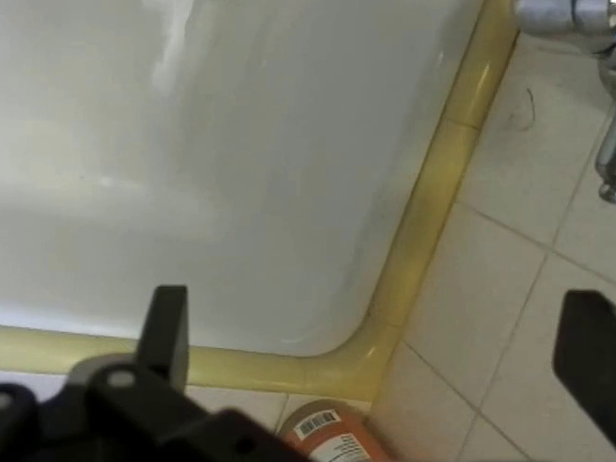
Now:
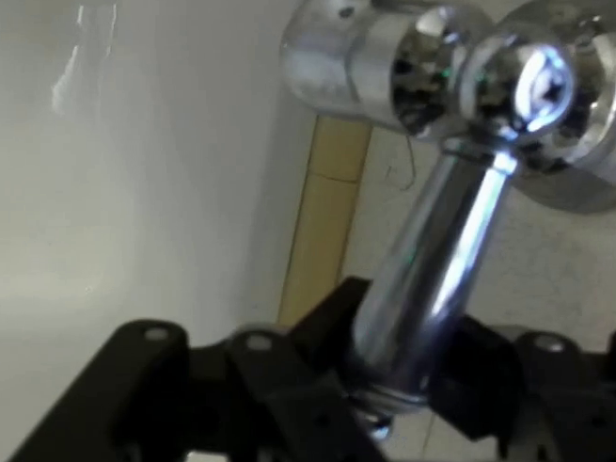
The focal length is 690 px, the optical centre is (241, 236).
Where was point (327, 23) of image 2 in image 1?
out of view
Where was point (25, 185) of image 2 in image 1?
[194, 111]
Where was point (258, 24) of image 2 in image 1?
[416, 4]
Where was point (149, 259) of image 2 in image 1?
[276, 187]
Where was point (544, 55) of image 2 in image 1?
out of view
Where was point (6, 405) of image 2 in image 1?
[170, 271]
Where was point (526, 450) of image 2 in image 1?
on the gripper
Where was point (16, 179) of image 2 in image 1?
[188, 104]
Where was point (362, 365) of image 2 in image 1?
on the gripper
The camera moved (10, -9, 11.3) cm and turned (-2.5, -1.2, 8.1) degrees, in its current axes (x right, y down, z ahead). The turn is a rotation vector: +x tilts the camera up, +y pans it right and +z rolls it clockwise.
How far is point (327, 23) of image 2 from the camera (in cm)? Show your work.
Same point in image 1: out of view, so can't triangulate
Depth ~ 17.5 cm
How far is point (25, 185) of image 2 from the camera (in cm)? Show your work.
Same point in image 1: (194, 111)
Lens distortion: small
With the camera's turn undone = (194, 111) rotated by (2.5, 1.2, -8.1) degrees = (189, 87)
Parallax in x = 189 - 25 = 164 px
Pixels from centre = 189 - 241 = -52 px
Depth = (focal length * move right - pixels from centre * move ahead) / parallax = (690 * 10 - (-52) * 11.3) / 164 = (6900 - (-587.6)) / 164 = 7487.6 / 164 = 45.7 cm
